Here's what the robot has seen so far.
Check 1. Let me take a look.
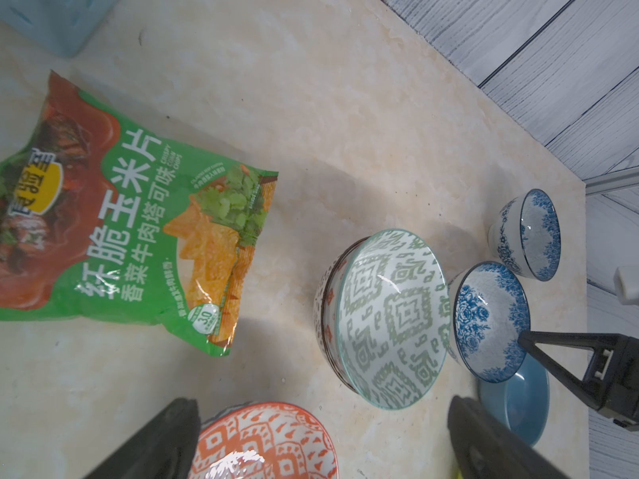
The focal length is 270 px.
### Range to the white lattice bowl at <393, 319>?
Around 9.4in

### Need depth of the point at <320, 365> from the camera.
Around 9.4in

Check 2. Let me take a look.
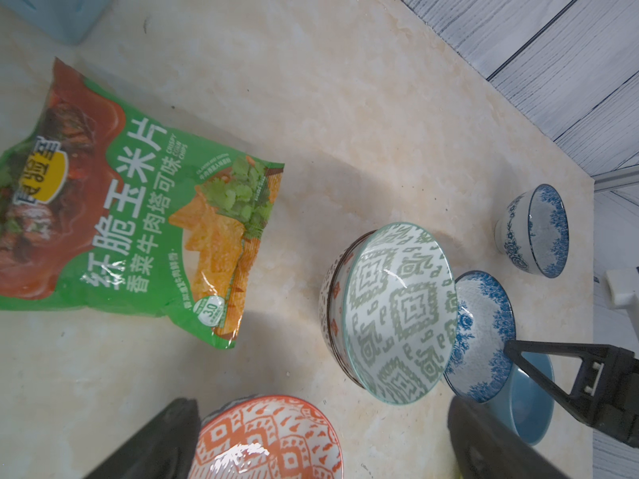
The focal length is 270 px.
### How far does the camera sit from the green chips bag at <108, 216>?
Around 5.4in

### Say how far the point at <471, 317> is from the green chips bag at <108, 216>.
Around 12.6in

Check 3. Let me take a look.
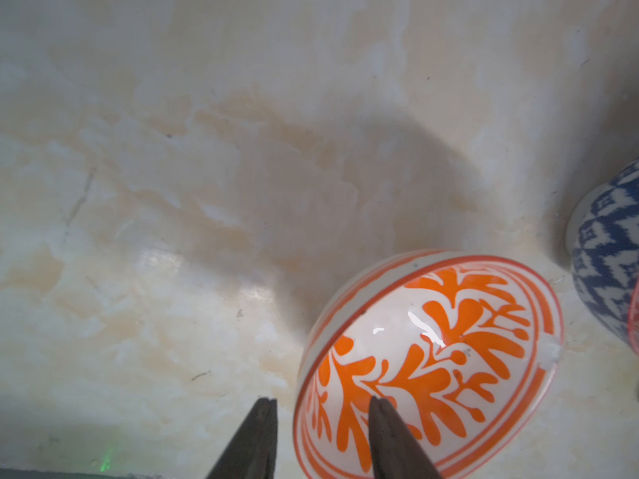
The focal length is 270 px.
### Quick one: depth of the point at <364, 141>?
Around 4.9in

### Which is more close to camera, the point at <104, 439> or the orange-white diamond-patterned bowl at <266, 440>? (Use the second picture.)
The point at <104, 439>

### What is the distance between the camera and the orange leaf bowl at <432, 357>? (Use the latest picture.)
Around 5.7in

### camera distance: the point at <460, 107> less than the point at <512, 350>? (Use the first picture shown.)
No

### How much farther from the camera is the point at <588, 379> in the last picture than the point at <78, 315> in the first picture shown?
3.8in

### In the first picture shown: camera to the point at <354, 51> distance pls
Around 11.9in

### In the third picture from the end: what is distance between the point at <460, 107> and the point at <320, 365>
Around 15.1in

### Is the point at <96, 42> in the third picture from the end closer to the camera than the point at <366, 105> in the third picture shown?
No

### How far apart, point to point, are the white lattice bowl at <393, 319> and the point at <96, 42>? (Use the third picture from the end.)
Around 11.5in

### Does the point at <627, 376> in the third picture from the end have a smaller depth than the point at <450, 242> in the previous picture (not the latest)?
Yes

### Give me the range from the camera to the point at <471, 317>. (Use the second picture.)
Around 11.2in

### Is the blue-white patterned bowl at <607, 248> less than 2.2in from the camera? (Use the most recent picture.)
No

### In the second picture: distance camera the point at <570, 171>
Around 22.3in

